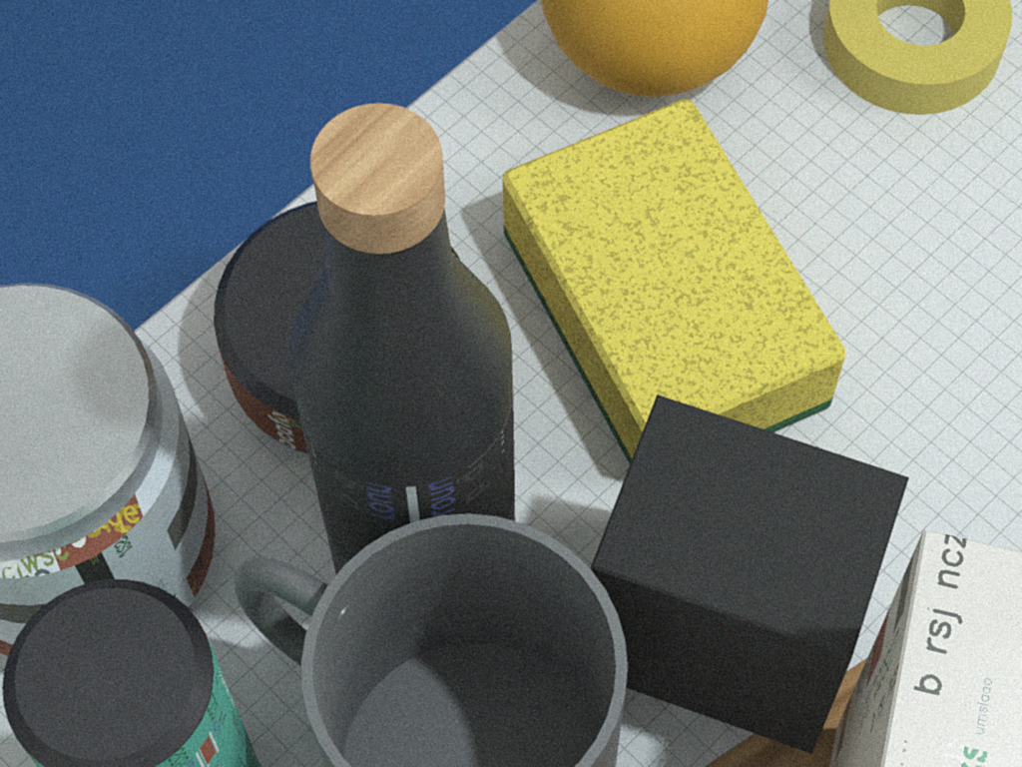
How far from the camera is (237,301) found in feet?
2.221

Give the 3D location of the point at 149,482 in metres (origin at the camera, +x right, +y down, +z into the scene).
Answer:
(-0.103, 0.028, 0.591)

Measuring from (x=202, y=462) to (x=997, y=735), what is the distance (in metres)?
0.306

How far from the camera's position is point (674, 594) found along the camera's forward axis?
22.43 inches

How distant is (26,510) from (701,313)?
0.227 m

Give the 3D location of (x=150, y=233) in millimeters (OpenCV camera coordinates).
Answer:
(-276, -115, 1580)

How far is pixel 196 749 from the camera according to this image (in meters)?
0.522

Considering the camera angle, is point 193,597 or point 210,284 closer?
point 193,597

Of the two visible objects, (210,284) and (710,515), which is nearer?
(710,515)

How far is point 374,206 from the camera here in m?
0.463

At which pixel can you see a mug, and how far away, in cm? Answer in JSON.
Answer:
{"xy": [451, 648], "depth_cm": 65.4}

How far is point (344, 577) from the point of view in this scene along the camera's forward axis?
22.14 inches

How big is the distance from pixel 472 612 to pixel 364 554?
7.5 cm

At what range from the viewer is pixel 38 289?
600 millimetres

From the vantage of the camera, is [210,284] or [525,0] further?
[525,0]

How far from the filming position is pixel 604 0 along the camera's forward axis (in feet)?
2.289

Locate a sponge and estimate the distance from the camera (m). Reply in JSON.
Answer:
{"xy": [669, 278], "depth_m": 0.675}

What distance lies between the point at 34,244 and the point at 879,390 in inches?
39.77

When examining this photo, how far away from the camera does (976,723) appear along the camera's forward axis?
480 mm
